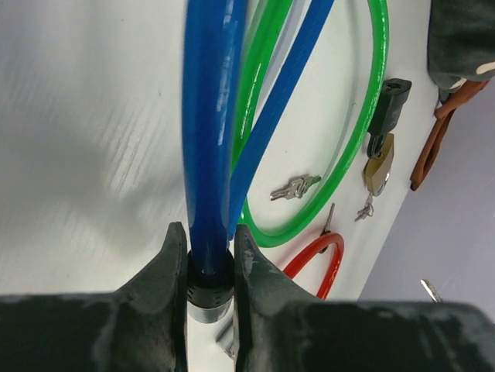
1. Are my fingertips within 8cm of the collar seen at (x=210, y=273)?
yep
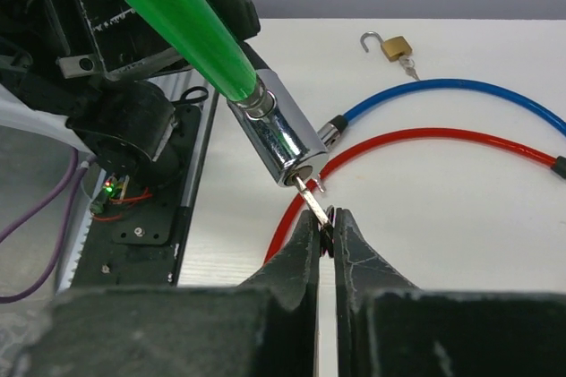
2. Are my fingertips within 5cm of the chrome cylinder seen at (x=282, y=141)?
yep
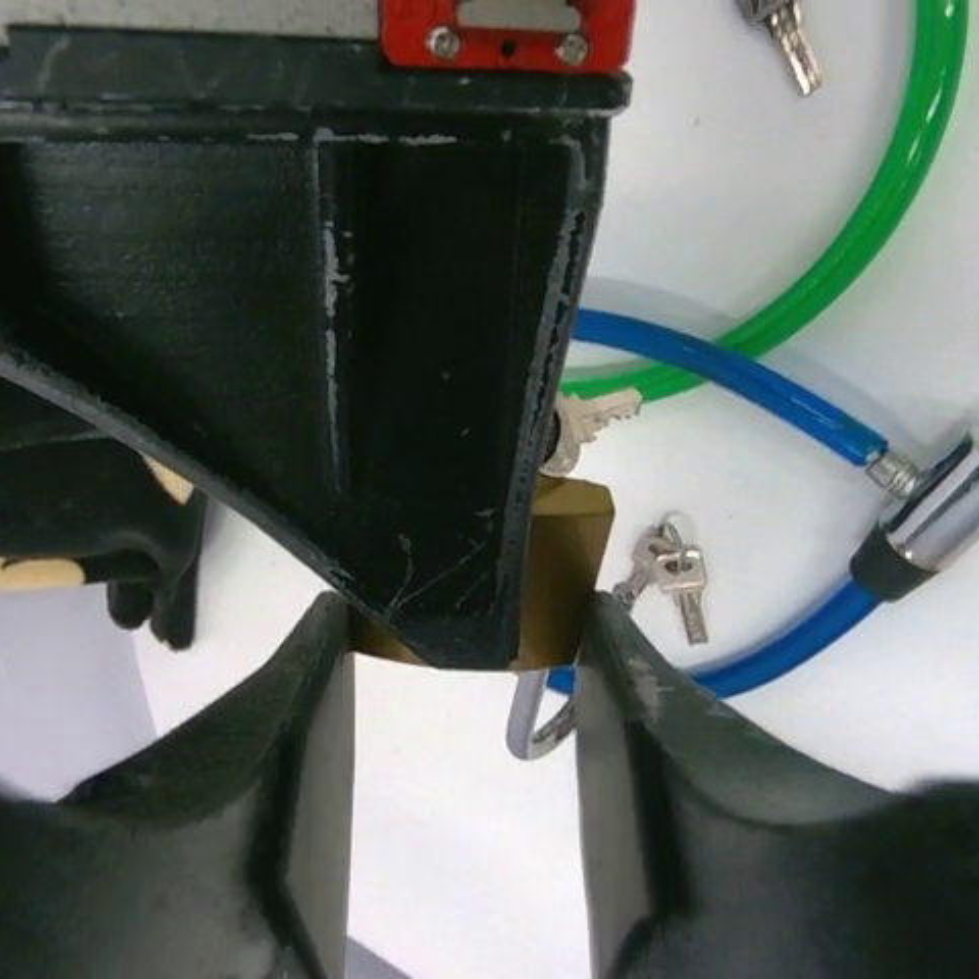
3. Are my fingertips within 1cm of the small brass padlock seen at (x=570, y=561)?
nope
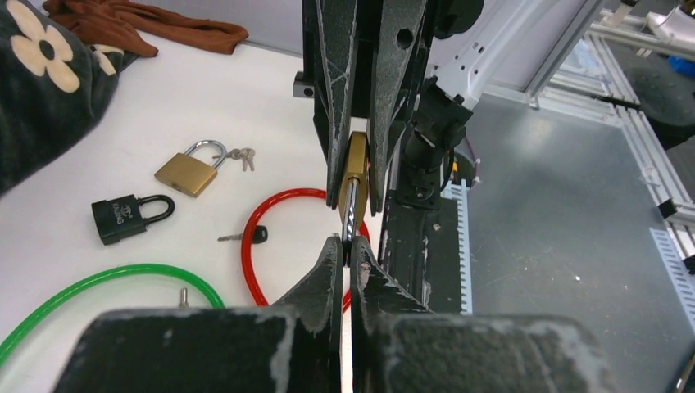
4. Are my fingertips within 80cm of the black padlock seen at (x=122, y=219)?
yep
